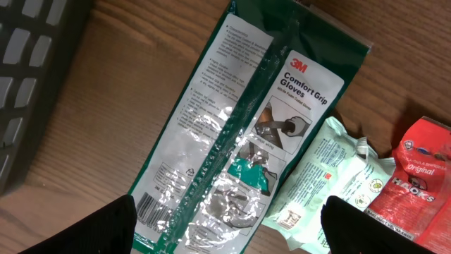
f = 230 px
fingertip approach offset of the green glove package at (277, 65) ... 14 cm
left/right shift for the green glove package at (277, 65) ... 5 cm right
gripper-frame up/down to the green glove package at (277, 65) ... 3 cm up
